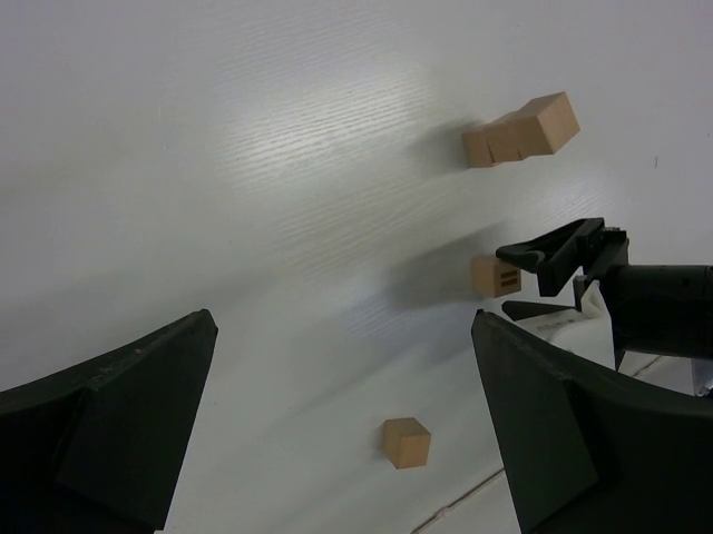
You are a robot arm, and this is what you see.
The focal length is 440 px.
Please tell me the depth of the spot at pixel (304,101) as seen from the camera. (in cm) Depth: 30.4 cm.
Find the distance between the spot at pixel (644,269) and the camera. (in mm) Approximately 270 mm.
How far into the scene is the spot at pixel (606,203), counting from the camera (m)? It's roughly 0.444 m from the lens.
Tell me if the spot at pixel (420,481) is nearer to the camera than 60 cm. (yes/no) yes
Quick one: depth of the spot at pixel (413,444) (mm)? Depth: 363 mm.
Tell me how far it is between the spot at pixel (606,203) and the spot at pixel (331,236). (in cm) About 29.9 cm apart.
